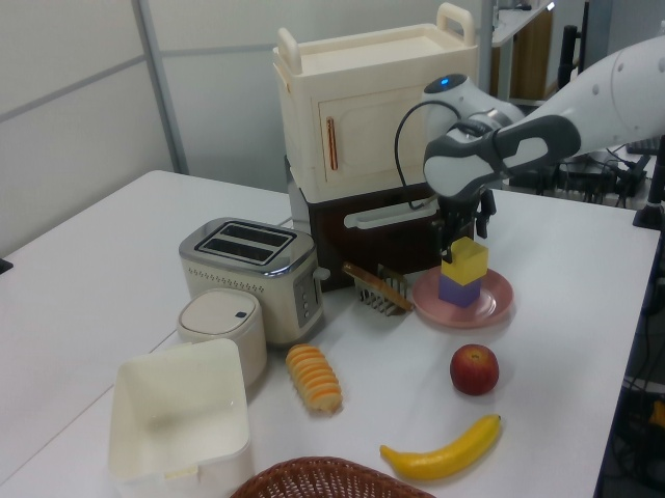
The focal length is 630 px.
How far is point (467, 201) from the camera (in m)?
1.085
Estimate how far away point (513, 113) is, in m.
0.936
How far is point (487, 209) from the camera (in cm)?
118.7
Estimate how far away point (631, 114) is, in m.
0.708
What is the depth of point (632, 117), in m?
0.710
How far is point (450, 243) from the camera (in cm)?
114.2
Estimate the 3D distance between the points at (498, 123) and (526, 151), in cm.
13.4
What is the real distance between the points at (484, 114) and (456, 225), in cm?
24.9
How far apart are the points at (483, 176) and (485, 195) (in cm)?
29.3
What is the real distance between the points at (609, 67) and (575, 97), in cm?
4.8
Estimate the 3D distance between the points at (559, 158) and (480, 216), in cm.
37.6
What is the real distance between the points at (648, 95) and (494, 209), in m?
0.506
